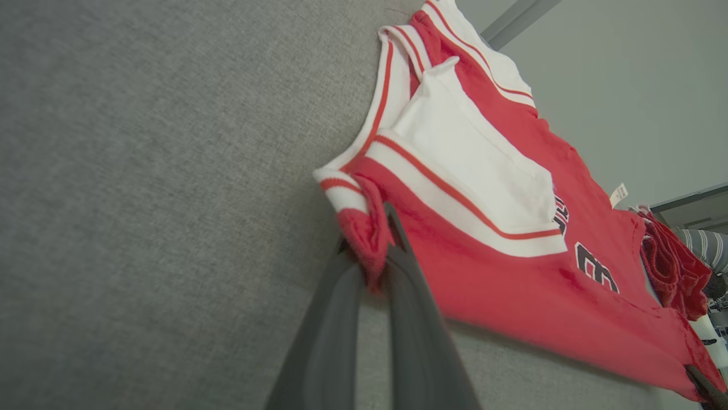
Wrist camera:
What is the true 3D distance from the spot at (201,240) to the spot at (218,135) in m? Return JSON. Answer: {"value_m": 0.037}
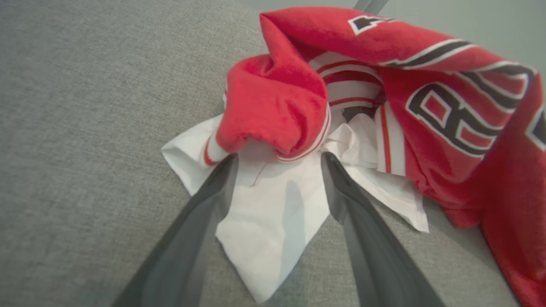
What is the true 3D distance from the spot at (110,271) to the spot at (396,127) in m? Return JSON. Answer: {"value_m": 0.159}
